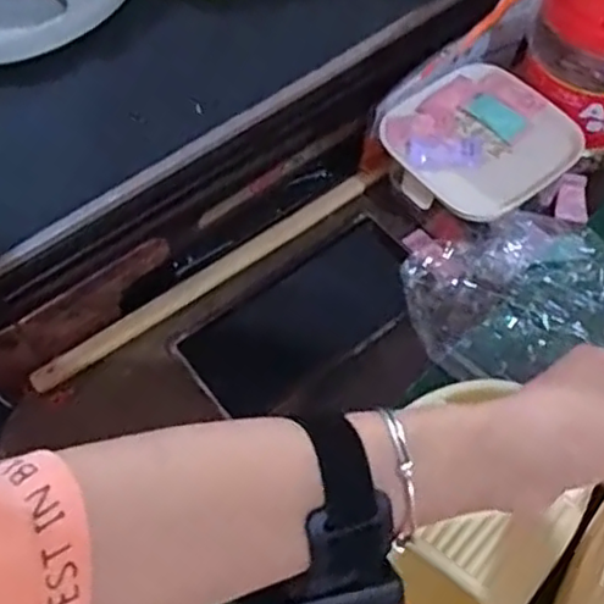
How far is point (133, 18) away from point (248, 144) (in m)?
0.119

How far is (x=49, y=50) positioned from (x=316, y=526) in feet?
1.122

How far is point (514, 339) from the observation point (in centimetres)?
48.8

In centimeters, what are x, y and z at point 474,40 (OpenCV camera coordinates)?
(12.4, -18.8, 53.6)

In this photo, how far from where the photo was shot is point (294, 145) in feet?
1.664

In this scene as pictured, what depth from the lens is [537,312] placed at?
48.8cm

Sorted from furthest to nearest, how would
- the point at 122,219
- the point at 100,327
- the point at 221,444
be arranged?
the point at 100,327 → the point at 122,219 → the point at 221,444

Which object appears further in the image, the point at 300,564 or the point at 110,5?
the point at 110,5

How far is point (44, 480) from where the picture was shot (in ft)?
0.863

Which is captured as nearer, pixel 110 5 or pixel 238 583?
pixel 238 583

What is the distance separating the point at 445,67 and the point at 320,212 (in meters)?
0.137

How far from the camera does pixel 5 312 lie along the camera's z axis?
0.436 meters

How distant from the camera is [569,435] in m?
0.338

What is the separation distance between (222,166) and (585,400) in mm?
255

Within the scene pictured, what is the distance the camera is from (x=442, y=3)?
0.512 meters

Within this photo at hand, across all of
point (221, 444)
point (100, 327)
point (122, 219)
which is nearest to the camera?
point (221, 444)

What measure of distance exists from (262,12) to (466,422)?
1.106ft

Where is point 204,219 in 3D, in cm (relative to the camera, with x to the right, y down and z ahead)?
(-6.4, -5.5, 49.9)

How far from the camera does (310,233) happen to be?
1.776ft

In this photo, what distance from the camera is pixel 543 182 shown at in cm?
48.2

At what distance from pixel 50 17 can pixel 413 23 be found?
0.240m

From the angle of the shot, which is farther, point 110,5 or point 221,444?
point 110,5

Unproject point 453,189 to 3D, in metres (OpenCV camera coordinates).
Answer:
(0.097, -0.072, 0.486)
